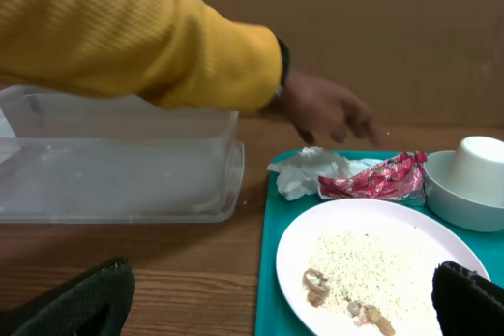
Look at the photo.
Operator: Looking at this frame, should the TCP go left to align with the bowl located at (476,216)?
Robot: no
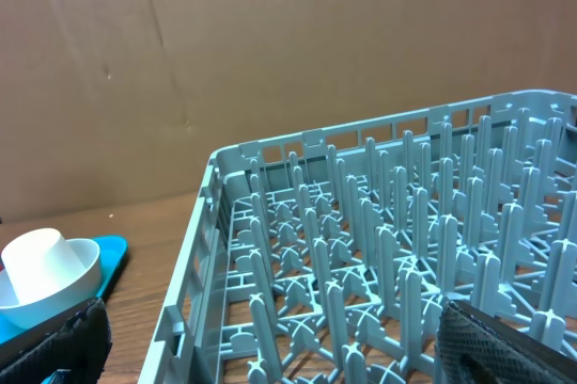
Operator: Looking at this frame, should the TCP go left to align with the bowl located at (27,314)?
Robot: yes
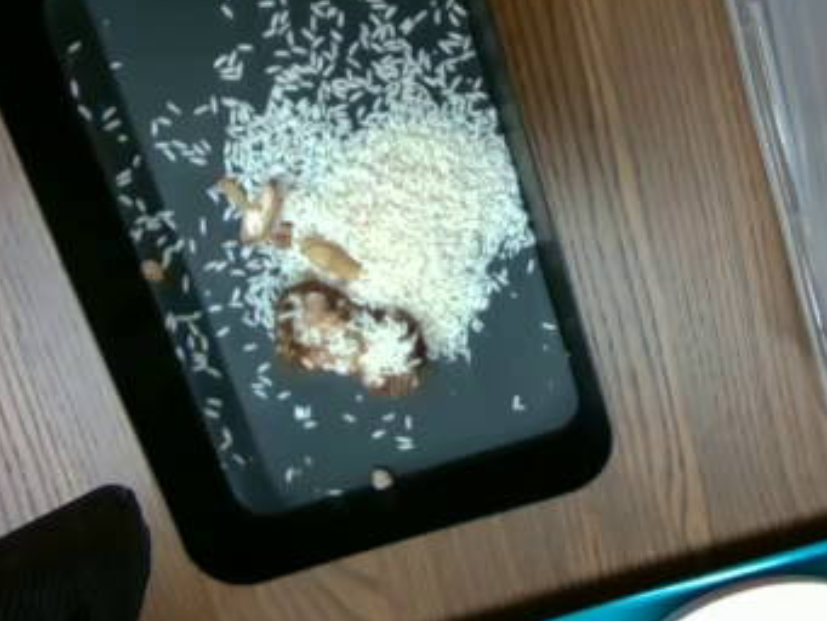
Operator: Looking at this frame, should the TCP go left to align with the black tray located at (56,6)?
Robot: yes
